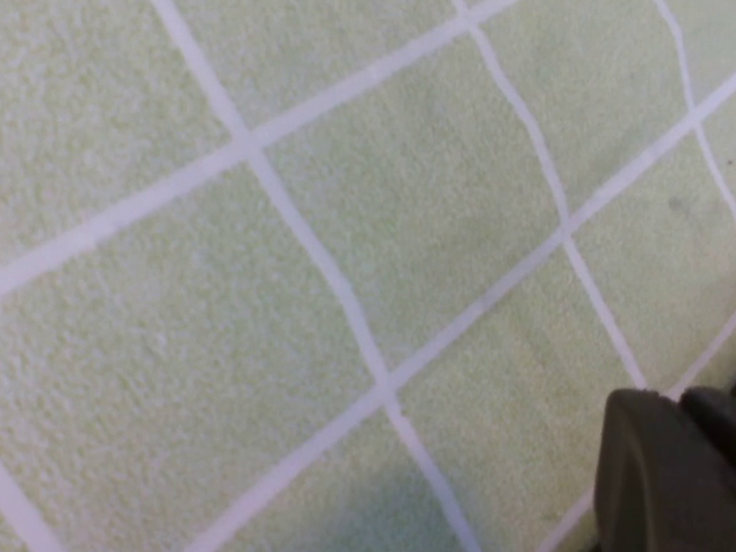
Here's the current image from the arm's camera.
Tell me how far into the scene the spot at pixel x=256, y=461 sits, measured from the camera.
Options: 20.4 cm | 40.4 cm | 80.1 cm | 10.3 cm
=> 10.3 cm
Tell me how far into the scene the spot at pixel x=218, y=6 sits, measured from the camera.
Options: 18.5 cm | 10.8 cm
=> 10.8 cm
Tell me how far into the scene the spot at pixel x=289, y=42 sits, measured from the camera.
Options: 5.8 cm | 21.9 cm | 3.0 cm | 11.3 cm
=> 11.3 cm
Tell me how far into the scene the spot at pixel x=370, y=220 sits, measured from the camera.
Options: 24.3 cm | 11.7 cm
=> 11.7 cm
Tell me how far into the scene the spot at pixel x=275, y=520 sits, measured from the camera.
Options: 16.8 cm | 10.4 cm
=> 10.4 cm
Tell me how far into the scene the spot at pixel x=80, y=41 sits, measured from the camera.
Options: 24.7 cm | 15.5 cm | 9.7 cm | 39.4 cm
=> 9.7 cm
